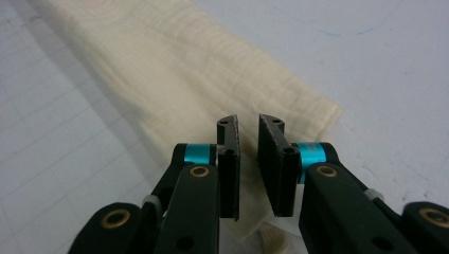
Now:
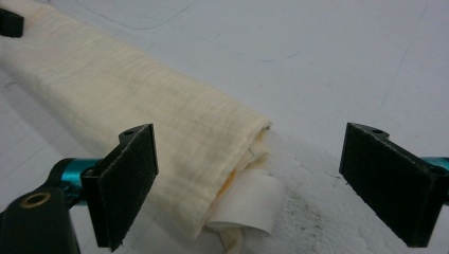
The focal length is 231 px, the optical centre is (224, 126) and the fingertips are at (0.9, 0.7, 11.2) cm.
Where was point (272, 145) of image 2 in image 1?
[332, 136]
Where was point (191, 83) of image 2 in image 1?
[246, 48]
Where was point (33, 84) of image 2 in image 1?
[66, 23]
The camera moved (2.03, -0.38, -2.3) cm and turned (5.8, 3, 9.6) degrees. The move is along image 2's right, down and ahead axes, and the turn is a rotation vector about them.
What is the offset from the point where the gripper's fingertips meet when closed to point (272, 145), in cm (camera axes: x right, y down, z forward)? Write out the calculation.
In image 1: (332, 136)
Lens distortion: small
With the camera's turn undone = (332, 136) rotated by (-5.8, -3, -9.6) degrees = (320, 142)
Shift in x = 320 - 272 = 48 px
Pixels from centre = 320 - 224 = 96 px
Depth = (focal length * move right - pixels from centre * move ahead) / shift = (231 * 2.03 - 96 * (-2.3)) / 48 = (468.93 - (-220.8)) / 48 = 689.73 / 48 = 14.4 cm
Right of the camera = (x - centre x) * depth / focal length = (272 - 224) * 14.4 / 231 = 3.0 cm
Down from the camera = (y - centre y) * depth / focal length = (145 - 126) * 14.4 / 231 = 1.2 cm
From the fingertips = (right, down, depth) - fingertips = (3.0, 1.2, 14.4) - (0.9, 0.7, 11.2) = (2.1, 0.5, 3.2) cm
Between the fingers? no
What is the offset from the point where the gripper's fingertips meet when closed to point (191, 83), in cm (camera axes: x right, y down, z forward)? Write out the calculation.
In image 1: (246, 48)
Lens distortion: small
With the camera's turn undone = (246, 48) rotated by (-5.8, -3, -9.6) degrees = (222, 72)
Shift in x = 222 - 191 = 31 px
Pixels from centre = 222 - 224 = -2 px
Depth = (focal length * move right - pixels from centre * move ahead) / shift = (231 * 2.03 - (-2) * (-2.3)) / 31 = (468.93 - 4.6) / 31 = 464.33 / 31 = 15.0 cm
Right of the camera = (x - centre x) * depth / focal length = (191 - 224) * 15.0 / 231 = -2.1 cm
Down from the camera = (y - centre y) * depth / focal length = (83 - 126) * 15.0 / 231 = -2.8 cm
From the fingertips = (right, down, depth) - fingertips = (-2.1, -2.8, 15.0) - (0.9, 0.7, 11.2) = (-3.0, -3.5, 3.8) cm
Between the fingers? no
